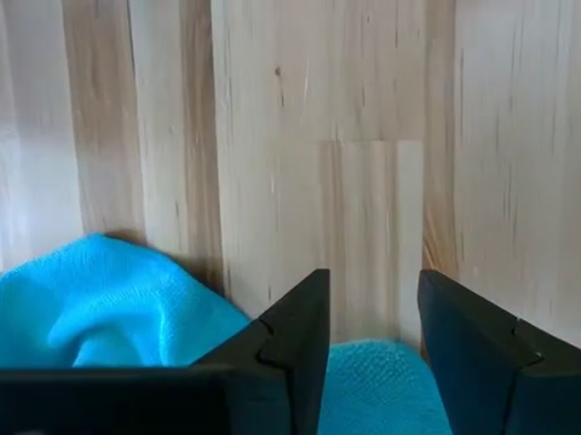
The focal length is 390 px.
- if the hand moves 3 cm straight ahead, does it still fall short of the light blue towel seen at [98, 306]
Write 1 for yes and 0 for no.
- 1
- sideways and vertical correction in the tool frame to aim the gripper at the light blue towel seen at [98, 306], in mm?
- 130 mm to the left, 48 mm down
